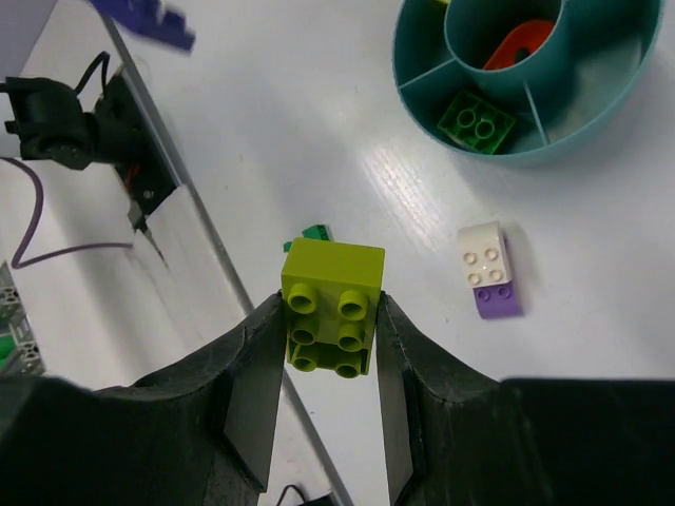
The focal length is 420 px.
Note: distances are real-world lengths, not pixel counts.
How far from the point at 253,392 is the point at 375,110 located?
34.2 cm

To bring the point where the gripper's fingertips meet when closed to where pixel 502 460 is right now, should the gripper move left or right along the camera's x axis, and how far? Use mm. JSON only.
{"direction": "right", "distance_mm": 19}

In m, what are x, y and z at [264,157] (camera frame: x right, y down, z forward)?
(-0.091, -0.104, 0.462)

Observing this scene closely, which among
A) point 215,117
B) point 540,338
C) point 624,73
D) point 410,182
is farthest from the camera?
point 215,117

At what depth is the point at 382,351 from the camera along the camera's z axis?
116 mm

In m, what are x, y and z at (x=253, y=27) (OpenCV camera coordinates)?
(-0.103, -0.247, 0.457)

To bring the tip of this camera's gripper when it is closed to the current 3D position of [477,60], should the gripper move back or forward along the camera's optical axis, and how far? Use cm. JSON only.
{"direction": "forward", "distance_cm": 12.5}

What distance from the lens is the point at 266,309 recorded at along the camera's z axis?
12.5cm

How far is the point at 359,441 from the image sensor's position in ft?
1.390

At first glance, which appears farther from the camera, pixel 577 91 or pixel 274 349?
pixel 577 91

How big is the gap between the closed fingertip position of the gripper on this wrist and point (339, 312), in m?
0.021

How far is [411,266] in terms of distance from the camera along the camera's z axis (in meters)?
0.382

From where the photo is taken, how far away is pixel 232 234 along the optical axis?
1.620 feet

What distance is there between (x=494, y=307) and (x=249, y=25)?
39.4 cm

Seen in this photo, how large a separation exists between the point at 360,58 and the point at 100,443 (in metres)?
0.408

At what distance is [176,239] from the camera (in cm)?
54.0

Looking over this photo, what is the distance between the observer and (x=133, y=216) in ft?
1.950

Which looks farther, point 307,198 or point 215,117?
point 215,117

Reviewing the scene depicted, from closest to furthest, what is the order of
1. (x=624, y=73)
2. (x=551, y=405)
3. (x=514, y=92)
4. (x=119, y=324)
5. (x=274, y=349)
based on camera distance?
(x=551, y=405)
(x=274, y=349)
(x=514, y=92)
(x=624, y=73)
(x=119, y=324)

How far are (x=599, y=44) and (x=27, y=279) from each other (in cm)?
93.7

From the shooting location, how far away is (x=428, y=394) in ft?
0.202

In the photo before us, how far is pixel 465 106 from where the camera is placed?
0.997 feet

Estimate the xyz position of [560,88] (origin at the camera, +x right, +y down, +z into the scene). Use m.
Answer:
(0.149, -0.114, 0.287)

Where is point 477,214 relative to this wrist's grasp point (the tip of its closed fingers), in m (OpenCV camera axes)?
(0.116, -0.049, 0.200)

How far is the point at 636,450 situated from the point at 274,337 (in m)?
0.098

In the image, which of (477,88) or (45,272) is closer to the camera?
(477,88)

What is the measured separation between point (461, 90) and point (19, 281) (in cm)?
88.4
